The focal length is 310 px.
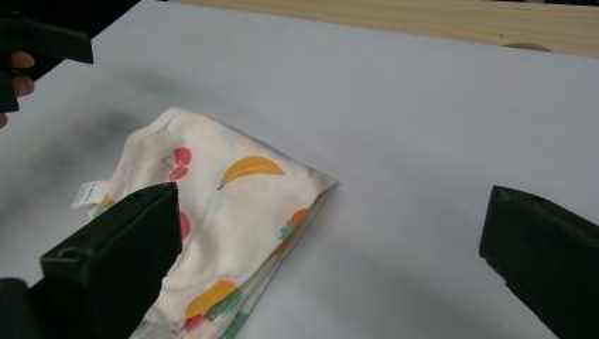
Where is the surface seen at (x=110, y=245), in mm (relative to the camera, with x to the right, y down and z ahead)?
(-37, 15, 60)

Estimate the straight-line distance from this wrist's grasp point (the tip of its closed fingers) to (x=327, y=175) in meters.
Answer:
0.095

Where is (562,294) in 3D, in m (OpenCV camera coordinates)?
(0.058, 0.027, 0.067)

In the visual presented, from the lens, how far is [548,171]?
6.81 inches

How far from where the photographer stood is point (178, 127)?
24.3 centimetres

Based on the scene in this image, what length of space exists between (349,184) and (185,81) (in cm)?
23.1

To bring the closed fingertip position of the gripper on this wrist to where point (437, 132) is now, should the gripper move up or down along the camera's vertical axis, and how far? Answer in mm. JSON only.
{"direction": "up", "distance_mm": 32}

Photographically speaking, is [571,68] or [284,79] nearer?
[571,68]

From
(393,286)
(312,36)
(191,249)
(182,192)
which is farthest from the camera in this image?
(312,36)

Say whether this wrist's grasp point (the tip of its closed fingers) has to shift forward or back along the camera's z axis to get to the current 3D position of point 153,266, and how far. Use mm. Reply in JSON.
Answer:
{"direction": "back", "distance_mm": 39}

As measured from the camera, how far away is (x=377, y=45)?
0.279 metres

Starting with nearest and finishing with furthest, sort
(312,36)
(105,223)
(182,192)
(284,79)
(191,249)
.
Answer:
(105,223)
(191,249)
(182,192)
(284,79)
(312,36)

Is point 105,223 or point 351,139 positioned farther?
point 351,139

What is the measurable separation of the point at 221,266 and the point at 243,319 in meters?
0.032

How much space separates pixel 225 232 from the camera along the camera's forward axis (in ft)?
0.640

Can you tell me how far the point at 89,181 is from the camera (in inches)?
10.93

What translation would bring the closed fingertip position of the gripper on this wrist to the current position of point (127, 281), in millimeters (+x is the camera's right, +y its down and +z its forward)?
(-45, 17, -48)

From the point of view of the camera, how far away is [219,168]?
22.1cm

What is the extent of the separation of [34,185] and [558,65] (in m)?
0.460

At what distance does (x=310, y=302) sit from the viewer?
0.551 ft

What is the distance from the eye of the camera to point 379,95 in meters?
0.243

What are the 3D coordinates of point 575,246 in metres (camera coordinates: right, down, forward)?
(0.057, 0.016, 0.063)

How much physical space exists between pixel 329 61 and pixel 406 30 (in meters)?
0.099

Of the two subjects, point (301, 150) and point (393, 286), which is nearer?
point (393, 286)

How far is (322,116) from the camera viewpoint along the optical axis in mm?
247

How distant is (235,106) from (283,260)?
15.8cm

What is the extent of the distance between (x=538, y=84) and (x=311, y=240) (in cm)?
18.8
